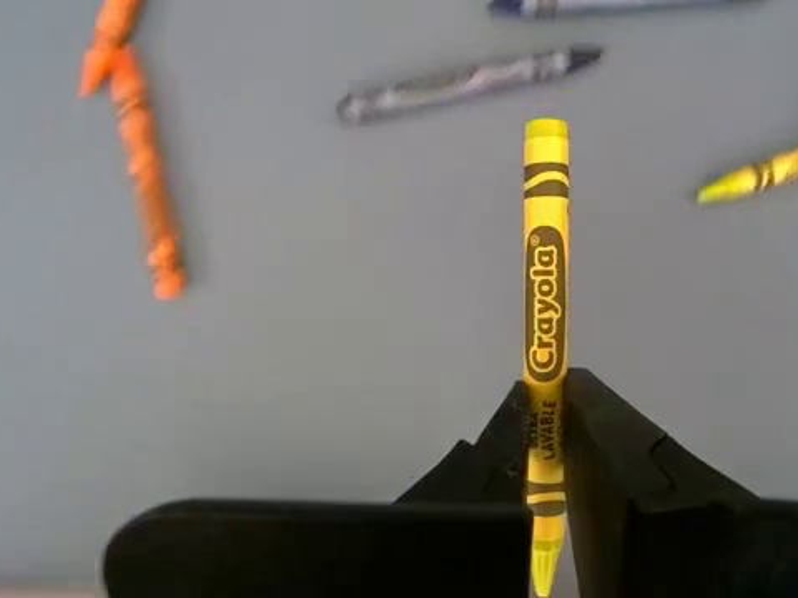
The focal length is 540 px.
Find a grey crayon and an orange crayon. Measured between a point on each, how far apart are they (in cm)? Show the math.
Grey crayon: at (443, 88), depth ≈ 19.0 cm
Orange crayon: at (128, 77), depth ≈ 19.8 cm
Gap across the image ≈ 11.8 cm
Depth gap = 19.8 - 19.0 = 0.8 cm
Distance = √(gap across the image² + depth gap²) = √(11.8² + 0.8²) = 11.8 cm
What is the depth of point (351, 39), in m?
0.191
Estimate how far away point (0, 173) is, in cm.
21.3
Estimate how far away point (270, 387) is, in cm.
22.2
